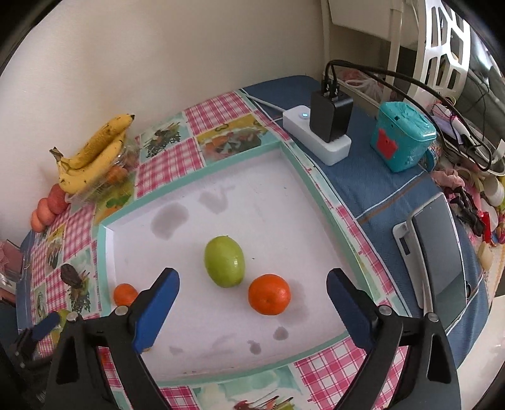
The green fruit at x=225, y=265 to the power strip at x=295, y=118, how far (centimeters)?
23 centimeters
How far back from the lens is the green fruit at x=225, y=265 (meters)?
0.17 meters
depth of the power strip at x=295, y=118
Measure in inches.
10 inches
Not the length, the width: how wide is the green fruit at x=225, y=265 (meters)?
0.04 meters
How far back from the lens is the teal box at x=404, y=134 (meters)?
0.17 meters
